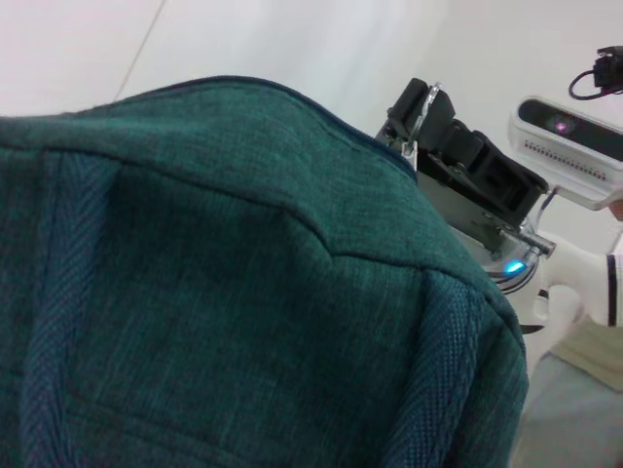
Which is further off, the surface at (551, 57) or the surface at (311, 45)? -> The surface at (551, 57).
Which is further off, the surface at (63, 110) or the surface at (400, 66)? -> The surface at (400, 66).
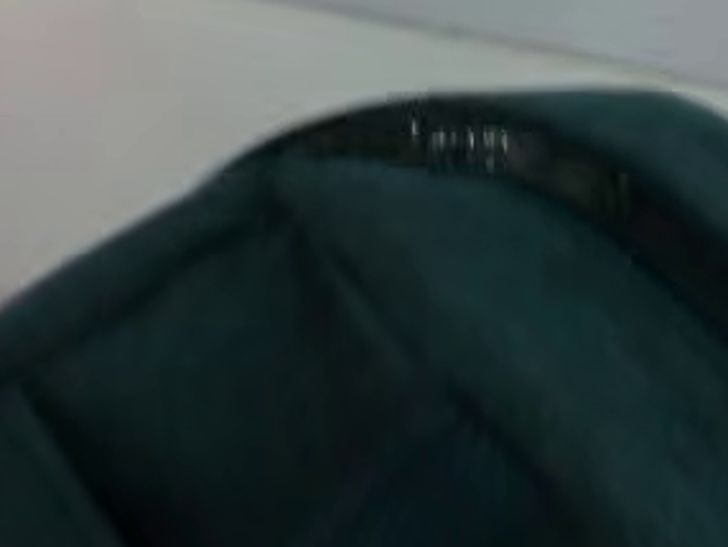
Which is further off, the surface at (34, 151) or the surface at (395, 34)? -> The surface at (395, 34).
Which is further off, the surface at (477, 54) or the surface at (19, 41)? -> The surface at (477, 54).
